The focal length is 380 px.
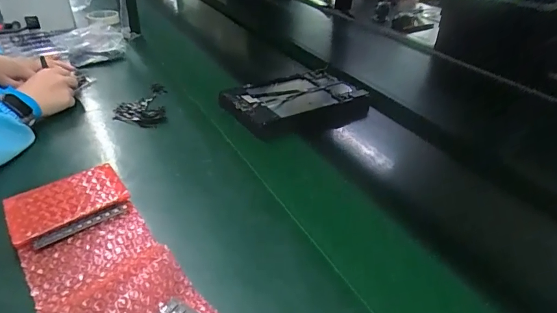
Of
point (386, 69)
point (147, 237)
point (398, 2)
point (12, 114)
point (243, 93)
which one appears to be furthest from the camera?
point (398, 2)

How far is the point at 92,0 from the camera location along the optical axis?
1135 millimetres

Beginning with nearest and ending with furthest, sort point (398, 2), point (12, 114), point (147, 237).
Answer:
1. point (147, 237)
2. point (12, 114)
3. point (398, 2)

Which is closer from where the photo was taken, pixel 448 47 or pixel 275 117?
pixel 275 117

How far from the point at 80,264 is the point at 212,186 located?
181mm

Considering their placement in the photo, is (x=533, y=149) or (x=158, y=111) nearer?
(x=158, y=111)

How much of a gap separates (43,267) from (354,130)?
48.9 cm

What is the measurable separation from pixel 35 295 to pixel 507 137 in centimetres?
88.8

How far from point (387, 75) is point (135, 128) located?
0.96 metres

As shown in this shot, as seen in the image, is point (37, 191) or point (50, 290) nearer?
point (50, 290)

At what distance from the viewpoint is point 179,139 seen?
587 millimetres

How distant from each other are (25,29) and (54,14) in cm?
7.7

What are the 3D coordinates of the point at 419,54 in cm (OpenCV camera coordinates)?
(46.0, -33.3, 125.2)

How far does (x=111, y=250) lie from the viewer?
395mm

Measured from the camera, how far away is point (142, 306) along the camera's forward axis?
1.111ft

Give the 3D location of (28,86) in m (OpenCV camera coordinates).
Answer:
(-0.439, -0.123, 0.672)

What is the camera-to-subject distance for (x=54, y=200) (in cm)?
43.7

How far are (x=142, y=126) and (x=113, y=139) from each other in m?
0.05

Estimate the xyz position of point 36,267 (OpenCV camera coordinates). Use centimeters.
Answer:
(-23.8, 11.0, 37.6)

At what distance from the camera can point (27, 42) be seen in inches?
36.29

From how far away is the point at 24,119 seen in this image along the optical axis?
0.55m

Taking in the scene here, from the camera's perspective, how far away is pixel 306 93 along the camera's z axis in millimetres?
683

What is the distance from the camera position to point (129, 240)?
0.41 meters
